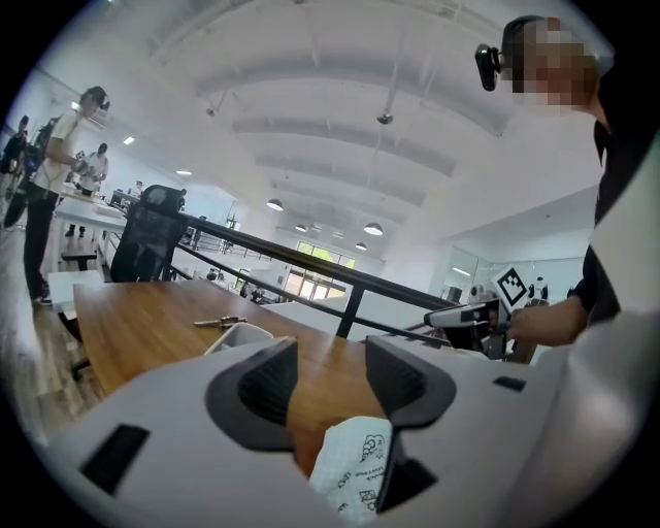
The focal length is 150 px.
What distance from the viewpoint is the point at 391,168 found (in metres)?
3.24

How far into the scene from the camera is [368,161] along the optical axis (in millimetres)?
3276

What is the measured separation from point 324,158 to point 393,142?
6.004ft

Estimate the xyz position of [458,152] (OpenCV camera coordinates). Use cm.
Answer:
(238.5, -201.9, 203.1)

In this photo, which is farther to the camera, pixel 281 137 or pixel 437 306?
pixel 281 137

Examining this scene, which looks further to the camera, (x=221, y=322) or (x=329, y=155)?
(x=329, y=155)

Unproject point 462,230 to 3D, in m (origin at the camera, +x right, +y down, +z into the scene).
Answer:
(2.209, -0.501, 2.105)

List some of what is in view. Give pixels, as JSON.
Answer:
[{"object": "zipper pouch", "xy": [351, 475]}]

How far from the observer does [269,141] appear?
3364 millimetres

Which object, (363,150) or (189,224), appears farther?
(363,150)

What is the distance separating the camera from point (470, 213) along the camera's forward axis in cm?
194.4

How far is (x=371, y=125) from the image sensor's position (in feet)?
7.51

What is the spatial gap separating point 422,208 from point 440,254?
71.86 inches

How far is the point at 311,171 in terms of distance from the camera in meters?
4.16

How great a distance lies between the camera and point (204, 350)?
266 millimetres

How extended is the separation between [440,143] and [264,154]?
14.959ft

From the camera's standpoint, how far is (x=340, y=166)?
12.522 ft

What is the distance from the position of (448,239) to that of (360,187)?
2741 mm
